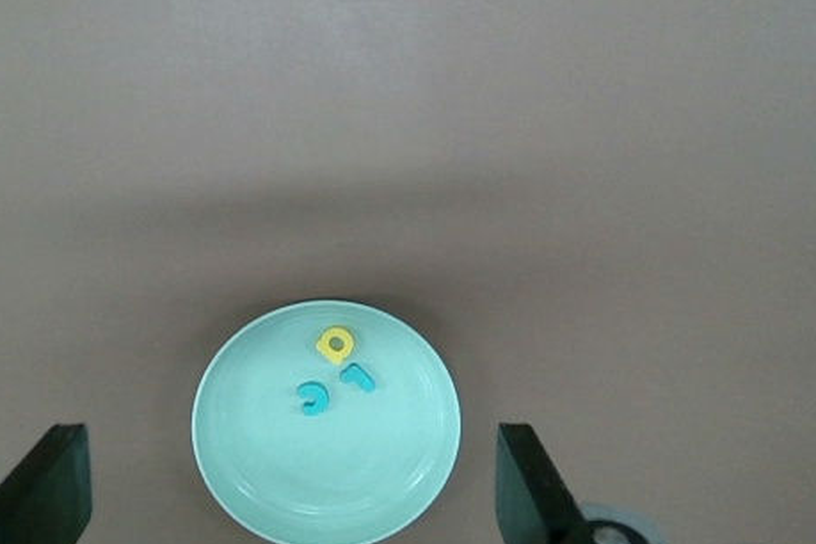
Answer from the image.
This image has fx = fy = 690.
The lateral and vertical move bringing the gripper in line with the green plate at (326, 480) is 0.0 in right and 8.0 in down.
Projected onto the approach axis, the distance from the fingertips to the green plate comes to 13.9 in.
